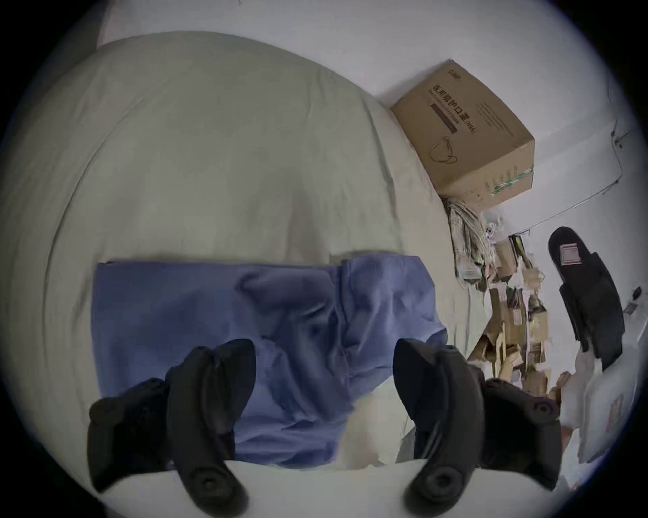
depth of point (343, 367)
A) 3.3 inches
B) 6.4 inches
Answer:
B) 6.4 inches
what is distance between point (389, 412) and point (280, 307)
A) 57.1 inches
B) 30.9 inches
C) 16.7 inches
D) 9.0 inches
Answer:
D) 9.0 inches
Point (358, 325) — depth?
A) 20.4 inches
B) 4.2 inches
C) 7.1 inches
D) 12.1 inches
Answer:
C) 7.1 inches
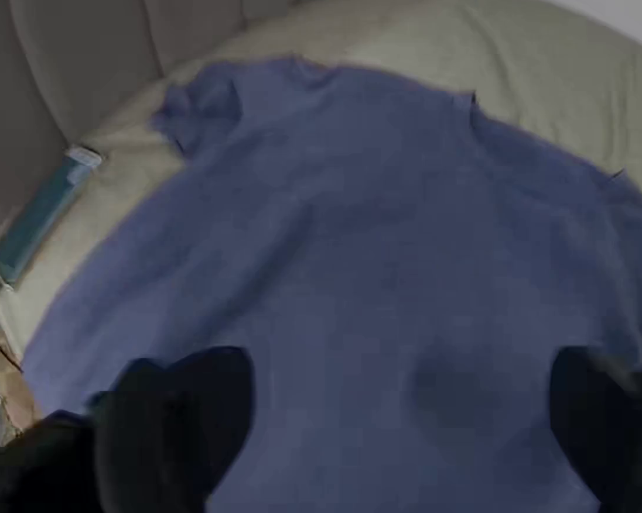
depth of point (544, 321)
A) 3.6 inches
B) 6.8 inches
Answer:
B) 6.8 inches
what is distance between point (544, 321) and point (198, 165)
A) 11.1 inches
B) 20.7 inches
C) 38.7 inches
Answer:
A) 11.1 inches
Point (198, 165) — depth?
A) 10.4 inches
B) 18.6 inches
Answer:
A) 10.4 inches
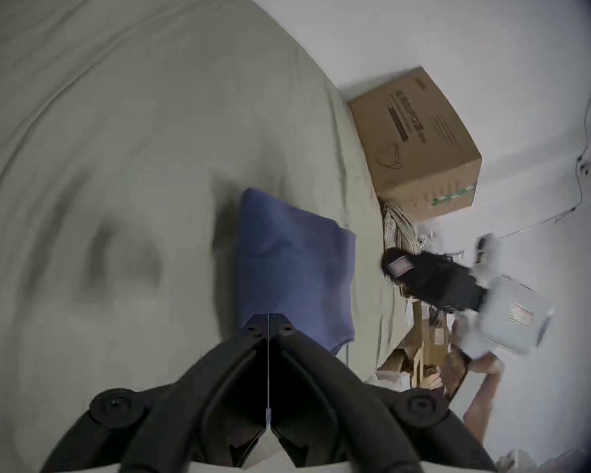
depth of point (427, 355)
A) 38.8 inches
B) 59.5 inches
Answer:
B) 59.5 inches
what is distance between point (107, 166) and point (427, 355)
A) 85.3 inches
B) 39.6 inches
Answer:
A) 85.3 inches
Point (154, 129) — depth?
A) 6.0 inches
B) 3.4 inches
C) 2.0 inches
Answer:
A) 6.0 inches
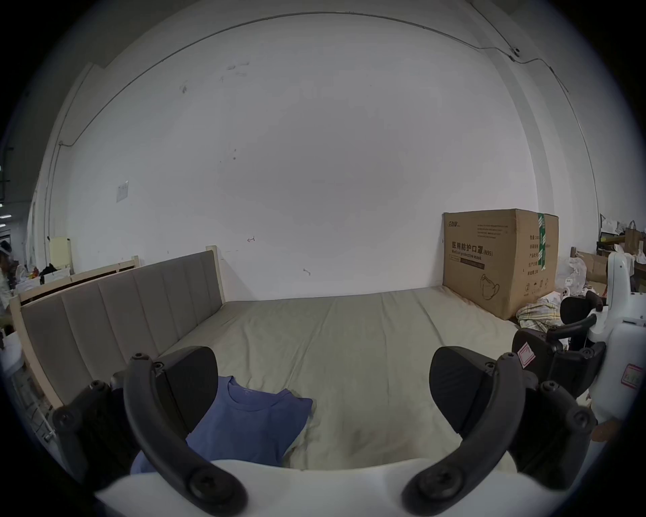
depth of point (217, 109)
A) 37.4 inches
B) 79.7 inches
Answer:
A) 37.4 inches
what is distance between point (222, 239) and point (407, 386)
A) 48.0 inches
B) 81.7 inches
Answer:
A) 48.0 inches
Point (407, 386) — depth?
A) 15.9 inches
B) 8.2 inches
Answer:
A) 15.9 inches
